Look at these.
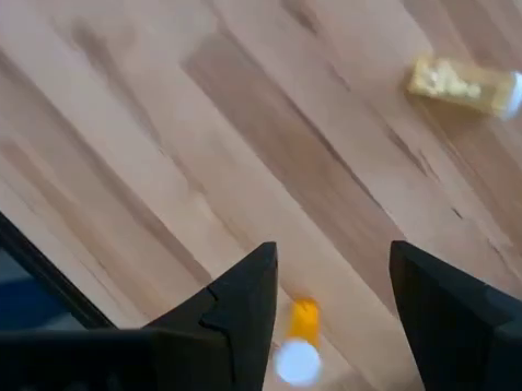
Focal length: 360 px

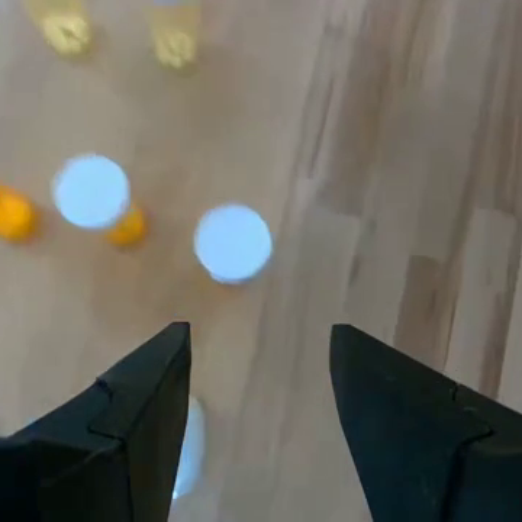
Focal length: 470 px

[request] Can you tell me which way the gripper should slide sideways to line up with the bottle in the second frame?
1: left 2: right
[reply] 1
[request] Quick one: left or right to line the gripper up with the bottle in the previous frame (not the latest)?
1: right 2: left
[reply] 1
